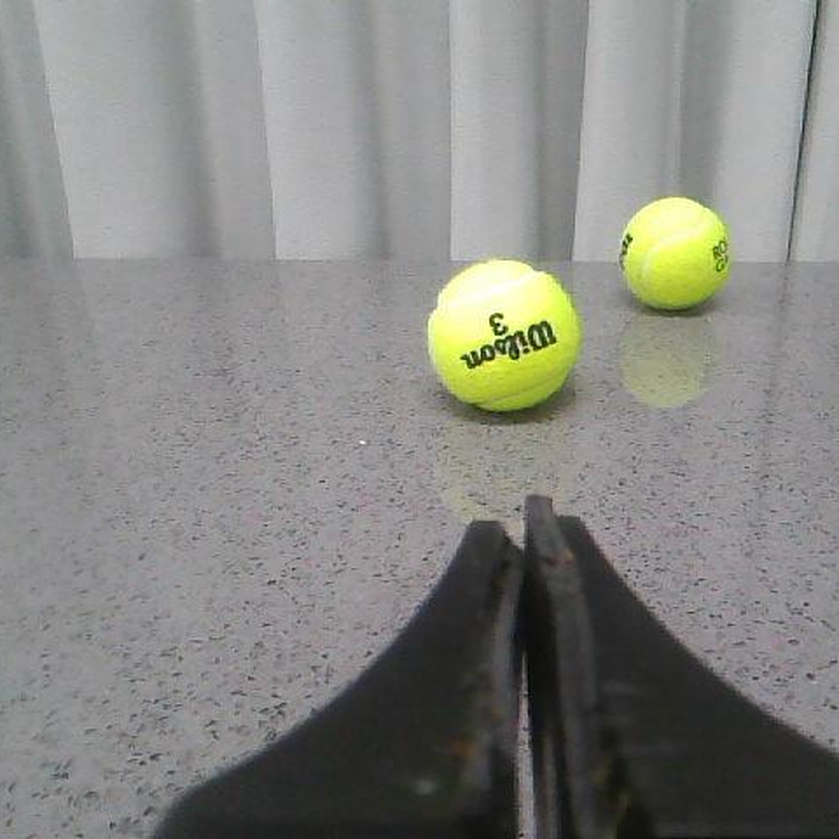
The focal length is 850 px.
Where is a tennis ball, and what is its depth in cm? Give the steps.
Position in the image: (506, 324)
Endpoints: (435, 308), (572, 365)
Size in pixels = sqrt((572 - 435)**2 + (365 - 308)**2) = 148 px
True size ~ 6.8 cm
Depth = focal length * true size / size in pixels = 850 * 6.8 / 148 = 39.1 cm
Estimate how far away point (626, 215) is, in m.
0.661
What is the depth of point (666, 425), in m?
0.394
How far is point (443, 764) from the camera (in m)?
0.063
